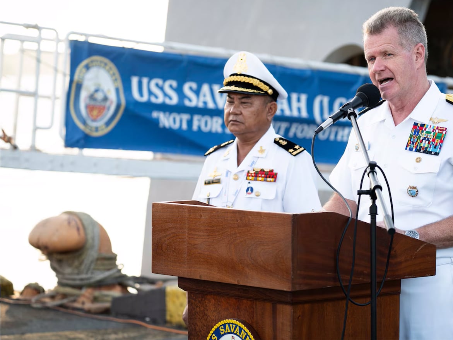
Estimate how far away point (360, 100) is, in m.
4.84
